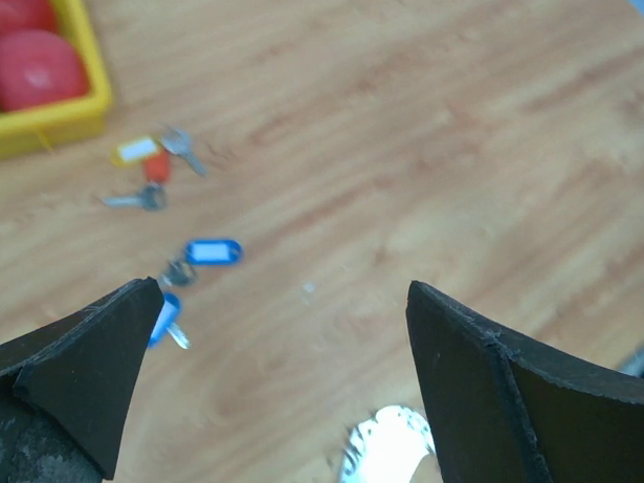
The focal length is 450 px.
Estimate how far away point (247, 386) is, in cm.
36.5
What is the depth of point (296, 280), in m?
0.399
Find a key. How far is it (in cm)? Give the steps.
Pixel: (149, 199)
Endpoints: (106, 197), (164, 197)
Span in pixels = 164 − 106 = 58 px
True span ≈ 5.1 cm
Depth = focal length × true span ÷ span in pixels = 450 × 5.1 ÷ 58 = 39.6 cm
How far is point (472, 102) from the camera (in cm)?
49.5
